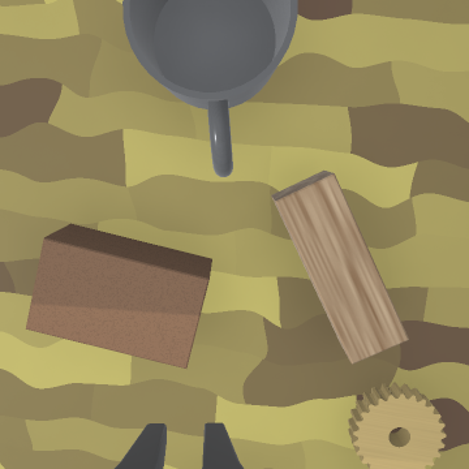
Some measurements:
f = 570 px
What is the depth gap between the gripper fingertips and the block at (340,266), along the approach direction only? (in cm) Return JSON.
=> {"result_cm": 14.1}
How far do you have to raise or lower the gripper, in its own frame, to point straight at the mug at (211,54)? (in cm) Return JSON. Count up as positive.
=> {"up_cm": 13.8}
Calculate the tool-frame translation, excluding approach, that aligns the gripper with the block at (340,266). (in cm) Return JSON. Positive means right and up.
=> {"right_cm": 7.8, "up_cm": 2.2}
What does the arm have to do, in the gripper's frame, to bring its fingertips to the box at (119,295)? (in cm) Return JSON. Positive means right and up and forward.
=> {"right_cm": -4.1, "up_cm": 0.9, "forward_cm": 12.7}
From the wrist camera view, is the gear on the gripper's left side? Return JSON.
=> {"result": false}
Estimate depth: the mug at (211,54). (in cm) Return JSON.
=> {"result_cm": 32.4}
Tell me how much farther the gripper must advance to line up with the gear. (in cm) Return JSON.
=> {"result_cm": 15.9}
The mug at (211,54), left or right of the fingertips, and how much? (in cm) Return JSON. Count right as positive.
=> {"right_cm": 0.7}
